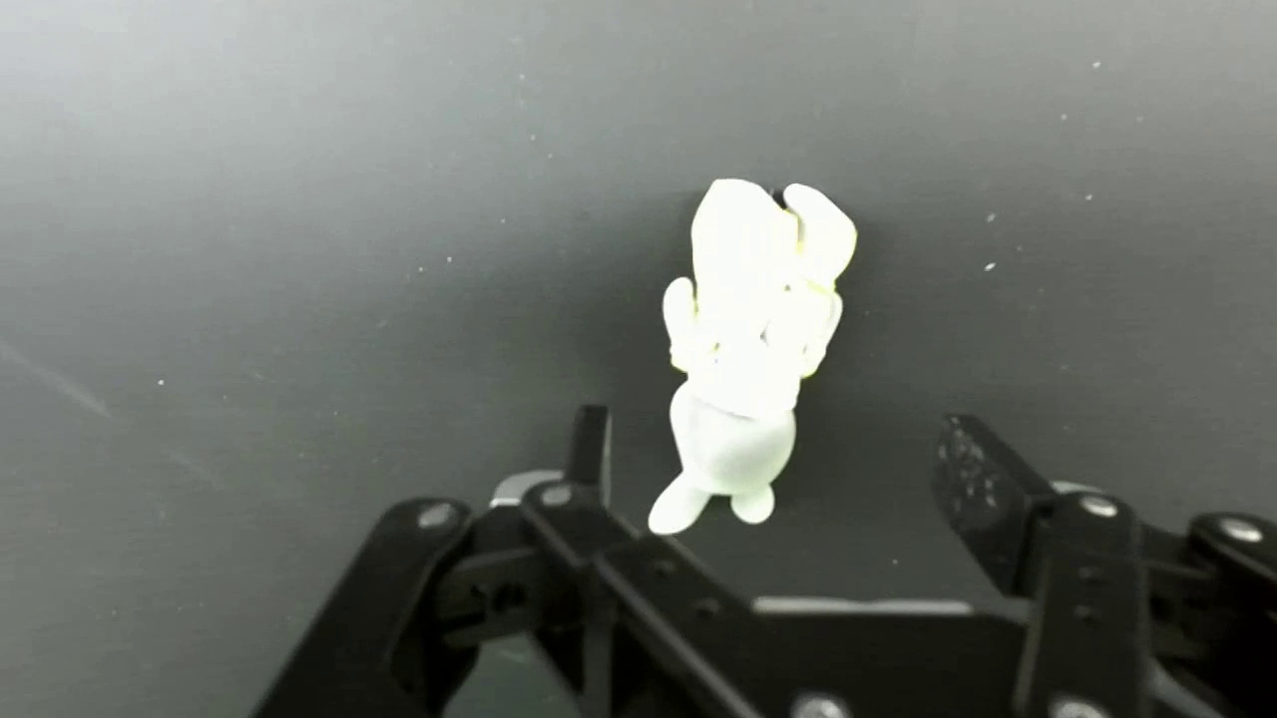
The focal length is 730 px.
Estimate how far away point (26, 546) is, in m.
0.25
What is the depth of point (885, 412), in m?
0.22
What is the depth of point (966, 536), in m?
0.15
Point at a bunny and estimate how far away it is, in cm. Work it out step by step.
Position in the image: (743, 349)
Edges: (668, 337), (800, 383)
Size in pixels = sqrt((800 - 668)^2 + (383 - 337)^2) = 140 px
Real size ≈ 3.9 cm
Depth = focal length * real size / size in pixels = 730 * 3.9 / 140 = 20.3 cm
